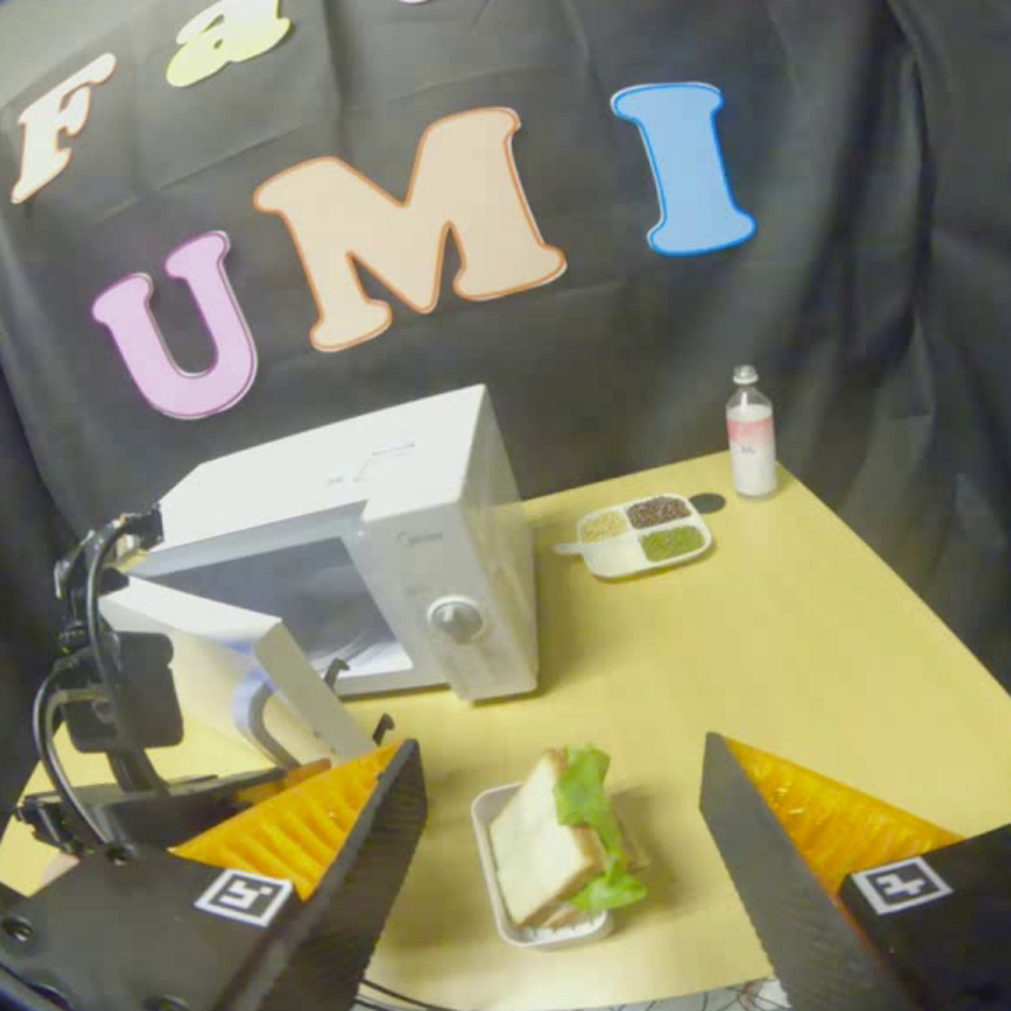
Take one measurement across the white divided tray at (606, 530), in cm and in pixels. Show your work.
Actual size ≈ 17.9 cm
Edges: (567, 553), (702, 520)
Apparent size = √((702 − 567)² + (553 − 520)²) = 139 px
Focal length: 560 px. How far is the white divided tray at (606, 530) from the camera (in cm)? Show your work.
Distance from the camera = focal length × actual size / apparent size = 560 × 17.9 / 139 = 72.1 cm
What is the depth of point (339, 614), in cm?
64.2
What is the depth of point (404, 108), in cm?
53.3
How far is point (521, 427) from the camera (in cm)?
82.7
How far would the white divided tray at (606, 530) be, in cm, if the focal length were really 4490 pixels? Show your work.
Distance from the camera = focal length × actual size / apparent size = 4490 × 17.9 / 139 = 578.2 cm
